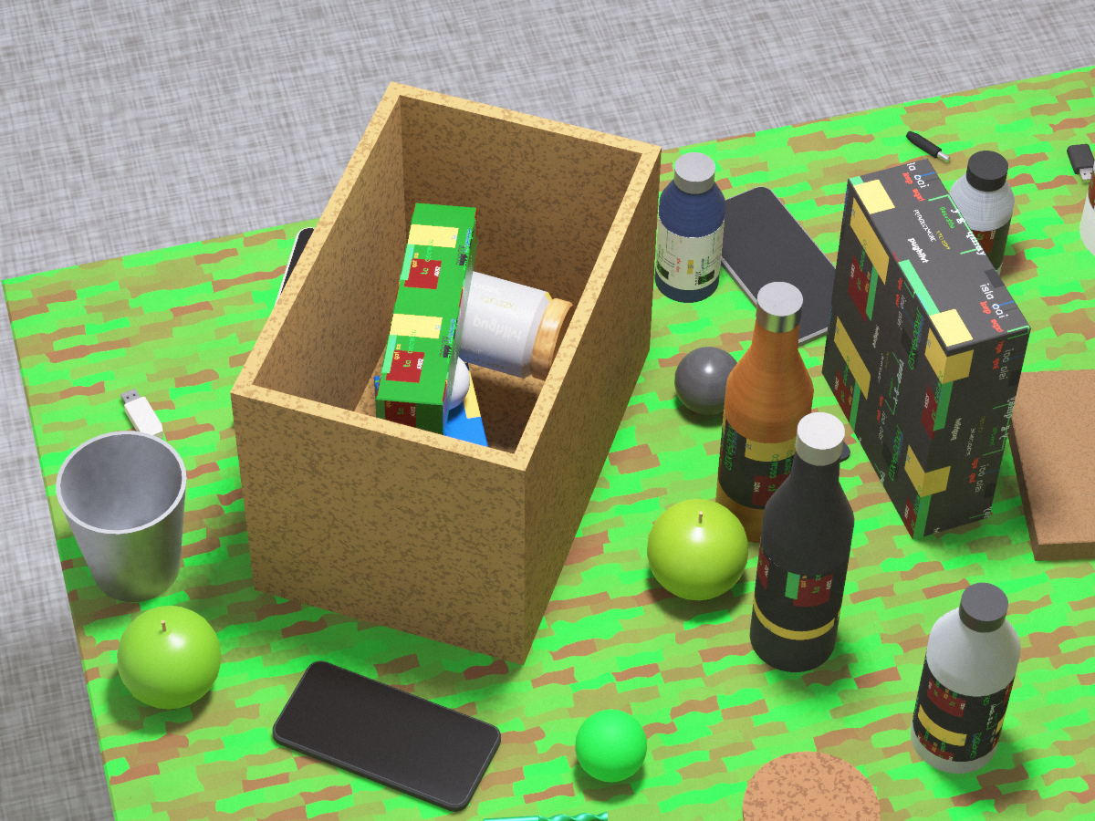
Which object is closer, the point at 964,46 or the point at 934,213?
the point at 934,213

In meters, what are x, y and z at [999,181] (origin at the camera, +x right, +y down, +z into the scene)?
(0.335, -0.170, 2.081)

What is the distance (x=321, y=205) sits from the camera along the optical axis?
311.0 centimetres

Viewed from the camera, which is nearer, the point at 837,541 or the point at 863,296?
the point at 837,541

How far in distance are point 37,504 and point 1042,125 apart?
1.13 metres

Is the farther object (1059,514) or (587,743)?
(1059,514)

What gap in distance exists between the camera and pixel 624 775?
1858 mm

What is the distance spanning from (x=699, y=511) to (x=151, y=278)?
49.4 centimetres

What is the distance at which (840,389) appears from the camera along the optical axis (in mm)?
2073

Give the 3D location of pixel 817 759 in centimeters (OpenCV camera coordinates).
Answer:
(18.2, 23.5, 188.9)

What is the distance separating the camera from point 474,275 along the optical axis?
6.513ft

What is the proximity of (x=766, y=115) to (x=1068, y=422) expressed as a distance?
1.21m

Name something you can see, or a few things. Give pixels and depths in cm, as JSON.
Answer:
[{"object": "phone", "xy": [776, 255], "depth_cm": 216.9}, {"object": "box", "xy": [922, 348], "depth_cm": 188.8}]

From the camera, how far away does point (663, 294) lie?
215.3cm

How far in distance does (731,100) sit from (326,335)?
4.448 ft

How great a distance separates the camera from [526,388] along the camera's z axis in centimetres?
209.0

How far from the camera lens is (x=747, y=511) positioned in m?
1.98

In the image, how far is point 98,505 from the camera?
197.0 centimetres
